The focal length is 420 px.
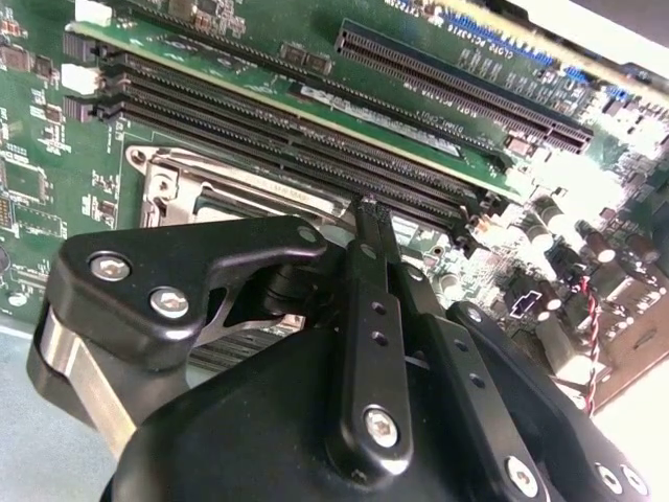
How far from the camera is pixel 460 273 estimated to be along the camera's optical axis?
182 mm

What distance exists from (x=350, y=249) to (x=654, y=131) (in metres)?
0.116

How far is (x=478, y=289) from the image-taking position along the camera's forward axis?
0.613ft

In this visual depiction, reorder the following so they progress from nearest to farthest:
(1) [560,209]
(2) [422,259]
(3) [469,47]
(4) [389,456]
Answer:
1. (4) [389,456]
2. (3) [469,47]
3. (1) [560,209]
4. (2) [422,259]

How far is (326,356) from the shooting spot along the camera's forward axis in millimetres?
84

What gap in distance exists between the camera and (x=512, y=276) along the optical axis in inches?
7.16

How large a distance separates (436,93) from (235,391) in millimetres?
107

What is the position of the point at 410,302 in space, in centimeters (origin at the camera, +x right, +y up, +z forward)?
(2.1, -1.5, 11.2)

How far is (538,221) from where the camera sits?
6.50 inches

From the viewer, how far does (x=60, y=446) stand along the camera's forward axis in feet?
0.596

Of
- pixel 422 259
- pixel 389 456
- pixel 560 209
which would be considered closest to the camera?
pixel 389 456

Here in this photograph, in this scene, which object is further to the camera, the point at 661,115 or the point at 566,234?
the point at 566,234

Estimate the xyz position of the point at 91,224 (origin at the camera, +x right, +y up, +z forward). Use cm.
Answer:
(-10.6, 1.0, 18.0)

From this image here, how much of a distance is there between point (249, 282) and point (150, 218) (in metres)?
0.081

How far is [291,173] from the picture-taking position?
0.154 metres

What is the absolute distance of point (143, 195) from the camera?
0.163 meters

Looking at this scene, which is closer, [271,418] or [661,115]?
[271,418]

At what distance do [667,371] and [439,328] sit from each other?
0.119 m

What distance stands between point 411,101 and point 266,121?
0.051 meters

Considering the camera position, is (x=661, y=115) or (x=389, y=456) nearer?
(x=389, y=456)

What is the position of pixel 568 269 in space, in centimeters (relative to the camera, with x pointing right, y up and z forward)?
(9.3, -0.9, 16.3)

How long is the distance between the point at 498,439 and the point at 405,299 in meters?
0.049

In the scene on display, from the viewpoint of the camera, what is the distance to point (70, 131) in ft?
0.511
